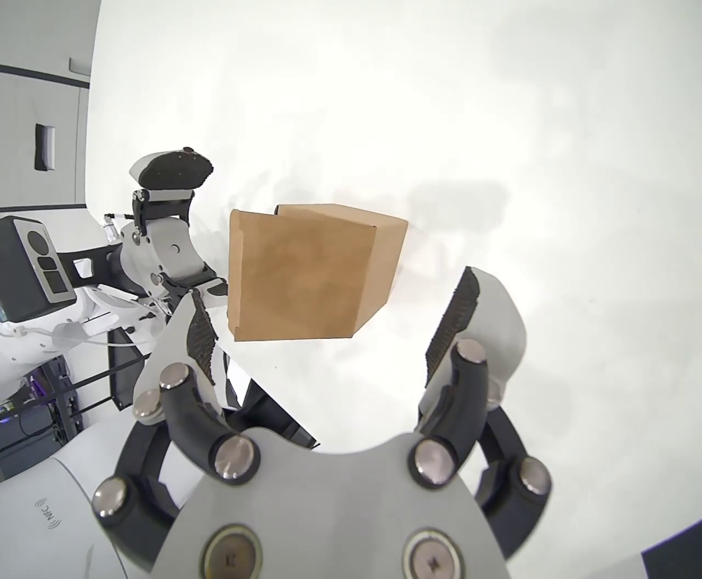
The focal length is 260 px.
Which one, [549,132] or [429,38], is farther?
[429,38]

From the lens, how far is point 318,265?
0.534ft

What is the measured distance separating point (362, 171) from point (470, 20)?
13.6 centimetres

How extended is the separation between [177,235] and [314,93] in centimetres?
18.8

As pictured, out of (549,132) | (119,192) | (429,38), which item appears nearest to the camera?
(549,132)

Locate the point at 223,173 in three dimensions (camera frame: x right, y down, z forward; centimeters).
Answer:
(-14.9, -13.6, 32.8)

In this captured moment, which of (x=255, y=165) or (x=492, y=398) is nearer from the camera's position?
(x=492, y=398)

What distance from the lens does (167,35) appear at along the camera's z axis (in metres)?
0.33

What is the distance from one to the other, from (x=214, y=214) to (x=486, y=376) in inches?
14.62

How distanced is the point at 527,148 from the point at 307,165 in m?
0.19

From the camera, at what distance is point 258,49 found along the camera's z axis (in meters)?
0.27

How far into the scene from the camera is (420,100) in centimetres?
20.4

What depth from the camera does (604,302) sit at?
0.569ft

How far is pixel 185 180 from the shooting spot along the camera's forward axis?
216 millimetres

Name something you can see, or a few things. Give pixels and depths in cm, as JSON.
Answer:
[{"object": "carton", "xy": [307, 273], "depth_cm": 16.2}]

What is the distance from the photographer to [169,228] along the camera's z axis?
23.4 cm

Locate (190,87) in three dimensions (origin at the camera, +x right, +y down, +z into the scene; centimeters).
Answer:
(-19.5, -25.1, 32.4)

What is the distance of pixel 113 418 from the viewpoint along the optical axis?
1.218 feet
